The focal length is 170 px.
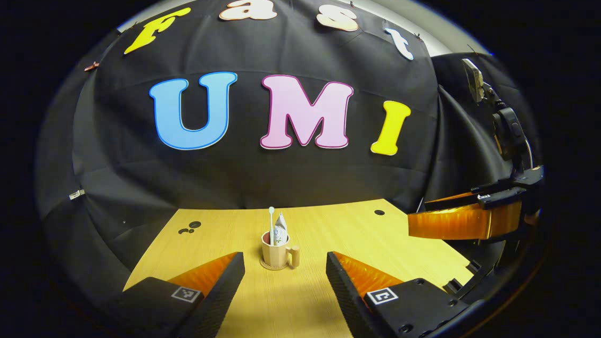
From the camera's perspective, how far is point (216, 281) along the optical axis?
0.079 metres

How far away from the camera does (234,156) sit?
0.597 m

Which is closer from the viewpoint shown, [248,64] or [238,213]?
[248,64]

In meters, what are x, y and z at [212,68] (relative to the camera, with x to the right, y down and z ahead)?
(-0.296, -0.413, 0.443)

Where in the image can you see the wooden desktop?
[293, 309]

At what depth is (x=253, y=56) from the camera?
1.543 feet

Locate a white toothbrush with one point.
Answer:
(271,229)

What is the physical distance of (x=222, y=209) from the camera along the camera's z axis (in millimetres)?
710

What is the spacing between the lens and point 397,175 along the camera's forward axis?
0.827m

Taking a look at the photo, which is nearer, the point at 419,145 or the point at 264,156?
the point at 264,156

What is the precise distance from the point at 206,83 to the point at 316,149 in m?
0.509

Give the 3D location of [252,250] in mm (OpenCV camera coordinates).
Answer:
(-151, 297, 474)

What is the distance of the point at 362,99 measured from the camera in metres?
0.633

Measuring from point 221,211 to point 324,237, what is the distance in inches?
18.56

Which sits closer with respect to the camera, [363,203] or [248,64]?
[248,64]

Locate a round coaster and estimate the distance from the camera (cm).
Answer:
(273, 266), 40.5 cm

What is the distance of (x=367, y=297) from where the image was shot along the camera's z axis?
2.44 inches

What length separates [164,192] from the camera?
1.862 ft

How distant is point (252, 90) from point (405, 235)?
876 millimetres

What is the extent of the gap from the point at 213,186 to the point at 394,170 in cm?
88.2
